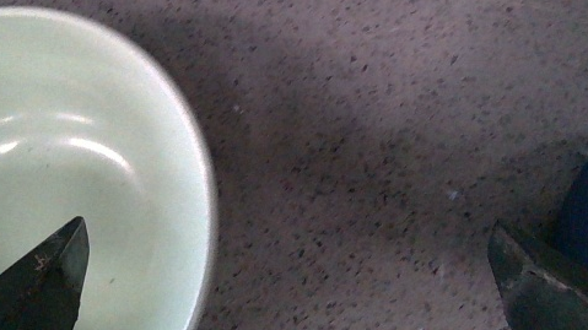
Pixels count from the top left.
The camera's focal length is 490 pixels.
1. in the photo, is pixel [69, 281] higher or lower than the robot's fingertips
lower
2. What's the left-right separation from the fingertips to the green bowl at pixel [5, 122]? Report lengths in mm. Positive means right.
-92
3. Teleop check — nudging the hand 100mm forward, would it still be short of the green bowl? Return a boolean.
false
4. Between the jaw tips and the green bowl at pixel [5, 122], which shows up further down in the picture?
the jaw tips
